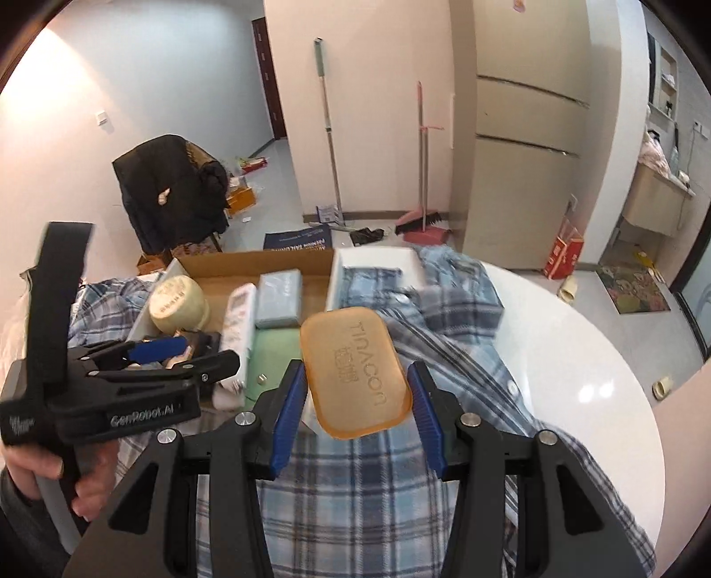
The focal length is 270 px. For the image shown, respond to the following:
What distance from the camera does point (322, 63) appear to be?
40.00 inches

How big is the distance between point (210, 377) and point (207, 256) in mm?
219

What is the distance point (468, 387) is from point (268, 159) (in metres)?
3.52

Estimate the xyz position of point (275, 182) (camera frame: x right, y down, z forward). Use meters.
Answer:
(-0.763, -1.113, 2.414)

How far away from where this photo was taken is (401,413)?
0.338ft

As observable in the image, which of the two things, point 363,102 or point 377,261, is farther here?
point 363,102

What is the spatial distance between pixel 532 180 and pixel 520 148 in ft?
0.54

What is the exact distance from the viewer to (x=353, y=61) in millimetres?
1010

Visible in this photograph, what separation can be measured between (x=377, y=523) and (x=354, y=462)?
55 mm

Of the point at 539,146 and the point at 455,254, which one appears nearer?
the point at 455,254

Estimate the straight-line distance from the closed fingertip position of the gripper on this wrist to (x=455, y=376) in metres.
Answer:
0.09

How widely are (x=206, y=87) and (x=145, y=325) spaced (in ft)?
10.27

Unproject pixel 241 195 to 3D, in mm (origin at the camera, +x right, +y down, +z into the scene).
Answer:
(-932, -836, 2012)

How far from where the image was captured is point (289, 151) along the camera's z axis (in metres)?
3.08

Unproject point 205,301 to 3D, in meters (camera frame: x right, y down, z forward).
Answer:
(-0.181, 0.006, 0.298)

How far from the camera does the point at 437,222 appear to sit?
1575 millimetres

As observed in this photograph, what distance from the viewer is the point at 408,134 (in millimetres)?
1282

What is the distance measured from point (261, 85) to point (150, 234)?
3.36 metres

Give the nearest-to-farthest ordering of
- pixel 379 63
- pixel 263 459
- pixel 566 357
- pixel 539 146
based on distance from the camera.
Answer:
pixel 263 459, pixel 566 357, pixel 539 146, pixel 379 63

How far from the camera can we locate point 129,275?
1.52 m

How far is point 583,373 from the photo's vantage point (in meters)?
0.21

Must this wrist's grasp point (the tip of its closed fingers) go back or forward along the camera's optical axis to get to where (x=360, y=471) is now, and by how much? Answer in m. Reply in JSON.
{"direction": "forward", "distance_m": 0.053}

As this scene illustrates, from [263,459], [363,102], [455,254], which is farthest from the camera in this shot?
[363,102]

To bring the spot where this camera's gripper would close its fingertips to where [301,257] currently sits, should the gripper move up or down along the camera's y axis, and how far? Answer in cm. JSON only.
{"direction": "up", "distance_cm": 8.0}

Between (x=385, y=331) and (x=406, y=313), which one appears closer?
(x=385, y=331)

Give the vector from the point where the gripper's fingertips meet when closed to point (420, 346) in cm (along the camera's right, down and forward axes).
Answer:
(5.1, 0.3, 8.3)

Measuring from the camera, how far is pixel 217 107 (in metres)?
2.24
